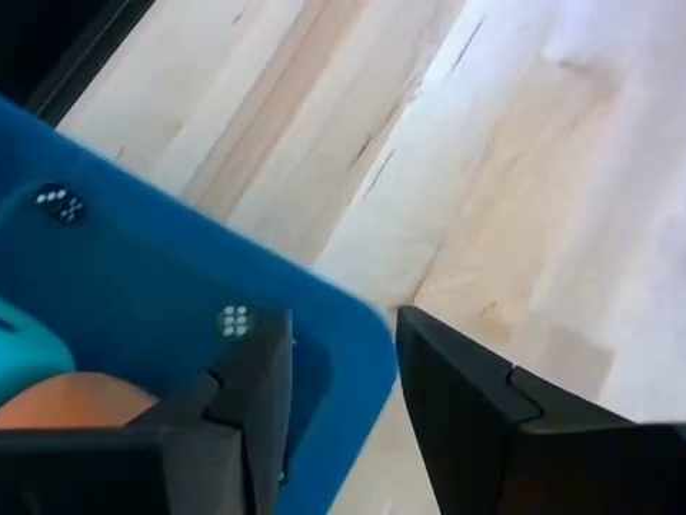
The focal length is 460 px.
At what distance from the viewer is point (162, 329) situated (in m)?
0.194

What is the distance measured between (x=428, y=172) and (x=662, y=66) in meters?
0.139

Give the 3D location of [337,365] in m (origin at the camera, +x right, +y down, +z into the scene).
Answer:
(-0.002, 0.046, 0.198)

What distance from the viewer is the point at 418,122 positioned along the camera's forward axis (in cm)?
22.8

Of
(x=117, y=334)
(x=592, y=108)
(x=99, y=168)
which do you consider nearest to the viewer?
(x=99, y=168)

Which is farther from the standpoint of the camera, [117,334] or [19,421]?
[117,334]

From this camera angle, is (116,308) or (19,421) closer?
(19,421)

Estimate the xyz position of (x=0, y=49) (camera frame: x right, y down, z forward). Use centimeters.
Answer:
(-17.1, -10.4, 21.8)

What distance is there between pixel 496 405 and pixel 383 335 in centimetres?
7.4

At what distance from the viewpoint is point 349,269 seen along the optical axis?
208 millimetres

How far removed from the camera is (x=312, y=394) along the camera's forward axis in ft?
0.642

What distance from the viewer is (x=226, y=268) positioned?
7.16 inches

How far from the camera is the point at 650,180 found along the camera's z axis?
23.2cm

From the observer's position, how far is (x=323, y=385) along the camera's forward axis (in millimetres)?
197

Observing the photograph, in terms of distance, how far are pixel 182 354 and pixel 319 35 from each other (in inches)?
6.68

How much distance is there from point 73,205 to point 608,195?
245mm

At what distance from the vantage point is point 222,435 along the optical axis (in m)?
0.052
